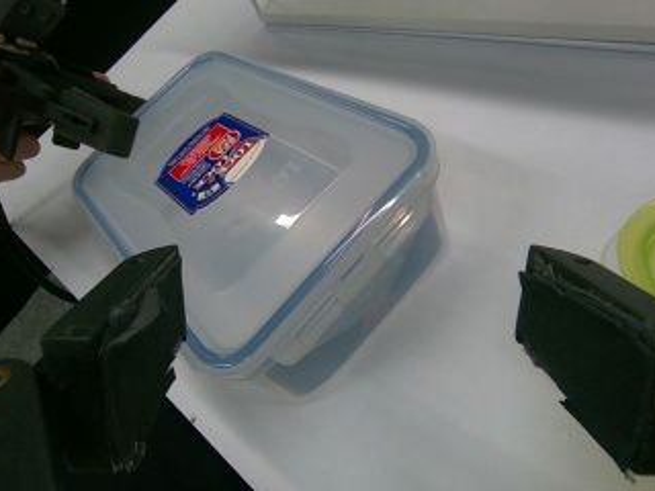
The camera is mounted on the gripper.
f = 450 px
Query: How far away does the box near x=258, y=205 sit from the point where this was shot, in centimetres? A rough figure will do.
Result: around 18cm
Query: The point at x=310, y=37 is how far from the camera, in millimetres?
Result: around 365mm
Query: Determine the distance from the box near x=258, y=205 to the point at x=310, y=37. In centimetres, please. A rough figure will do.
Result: around 24cm
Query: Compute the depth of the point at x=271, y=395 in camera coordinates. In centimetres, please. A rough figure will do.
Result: around 21cm
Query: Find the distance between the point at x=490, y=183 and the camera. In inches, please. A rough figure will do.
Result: around 9in
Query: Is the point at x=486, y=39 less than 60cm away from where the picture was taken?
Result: yep
